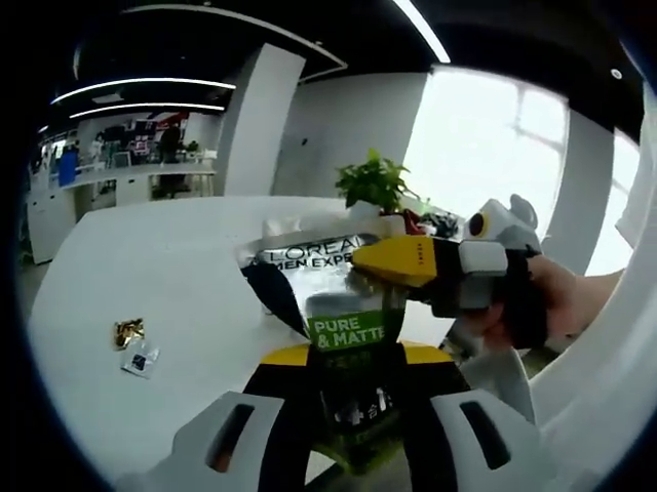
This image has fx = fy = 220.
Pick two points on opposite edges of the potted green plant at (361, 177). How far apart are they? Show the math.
Real span ≈ 32.7 cm
Edge pixels: (338, 175), (405, 183)
Span in the image = sqrt((405 - 338)^2 + (183 - 175)^2) = 67 px
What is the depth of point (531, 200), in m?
1.51
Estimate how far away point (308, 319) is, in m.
0.11
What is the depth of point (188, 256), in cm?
42.8
